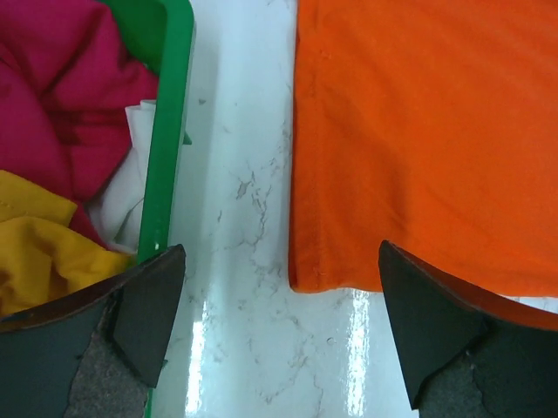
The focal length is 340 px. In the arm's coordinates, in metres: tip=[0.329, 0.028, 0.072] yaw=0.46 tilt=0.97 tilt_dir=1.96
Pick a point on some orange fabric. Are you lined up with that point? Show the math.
Orange fabric: pixel (427, 97)
Where the gripper would land, going straight down: (271, 249)
Error right in the picture ≈ 0.104 m
Error up in the picture ≈ 0.100 m
Picture right, in the arm's axes = (cos(yaw), sin(yaw)) = (cos(0.46), sin(0.46)) = (0.896, 0.444)
Picture up, in the arm's axes = (-sin(yaw), cos(yaw)) = (-0.444, 0.896)
Move = error right · picture right + error up · picture up = 0.104 · (0.896, 0.444) + 0.100 · (-0.444, 0.896) = (0.049, 0.136) m
New position = tip + move = (0.329, 0.028) + (0.049, 0.136) = (0.378, 0.164) m
Distance to move = √(0.049² + 0.136²) = 0.145 m
Lined up (within 0.02 m)? 0.145 ≥ 0.02, so no
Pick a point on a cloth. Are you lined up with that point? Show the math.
Cloth: pixel (49, 261)
Where the gripper would land, going straight down: (271, 249)
Error right in the picture ≈ -0.099 m
Error up in the picture ≈ -0.003 m
Picture right, in the arm's axes = (cos(yaw), sin(yaw)) = (cos(0.46), sin(0.46)) = (0.896, 0.444)
Picture up, in the arm's axes = (-sin(yaw), cos(yaw)) = (-0.444, 0.896)
Move = error right · picture right + error up · picture up = -0.099 · (0.896, 0.444) + (-0.003) · (-0.444, 0.896) = (-0.087, -0.047) m
New position = tip + move = (0.329, 0.028) + (-0.087, -0.047) = (0.242, -0.019) m
Distance to move = √((-0.087)² + (-0.047)²) = 0.099 m
Lined up (within 0.02 m)? 0.099 ≥ 0.02, so no
